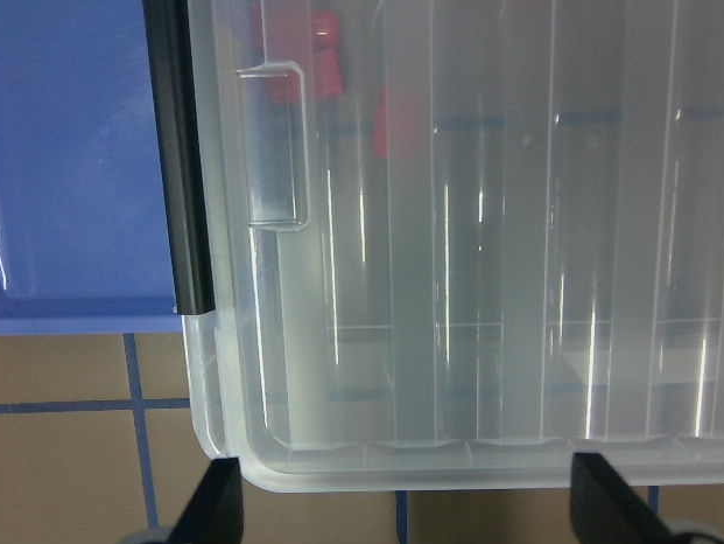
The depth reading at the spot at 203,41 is 10.8 inches.
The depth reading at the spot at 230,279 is 11.9 inches.
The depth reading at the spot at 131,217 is 18.1 inches.
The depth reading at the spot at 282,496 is 20.3 inches.
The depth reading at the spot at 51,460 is 20.1 inches.
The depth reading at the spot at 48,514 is 20.6 inches.
